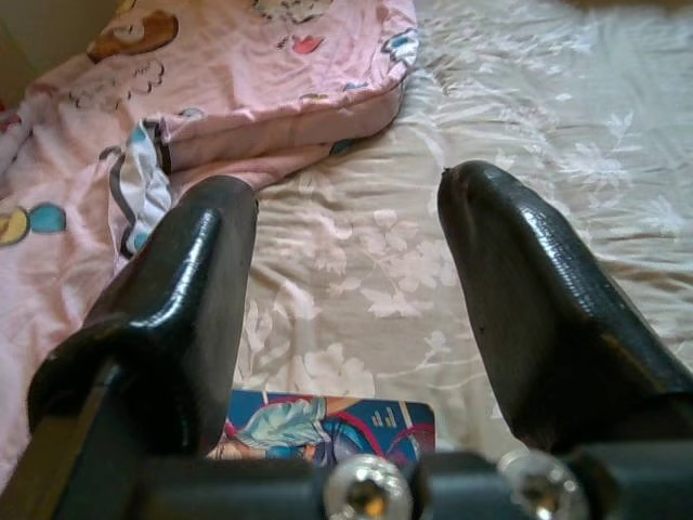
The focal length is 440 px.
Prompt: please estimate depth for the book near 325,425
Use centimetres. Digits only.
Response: 34.5

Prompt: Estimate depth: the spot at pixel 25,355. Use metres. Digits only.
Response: 0.370

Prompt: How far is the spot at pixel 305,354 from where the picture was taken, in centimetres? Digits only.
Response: 39.8

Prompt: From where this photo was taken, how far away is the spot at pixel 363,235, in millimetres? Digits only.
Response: 486

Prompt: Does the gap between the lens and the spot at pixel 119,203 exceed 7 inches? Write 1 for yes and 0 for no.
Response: 1

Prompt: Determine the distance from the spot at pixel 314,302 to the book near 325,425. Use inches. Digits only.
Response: 4.9

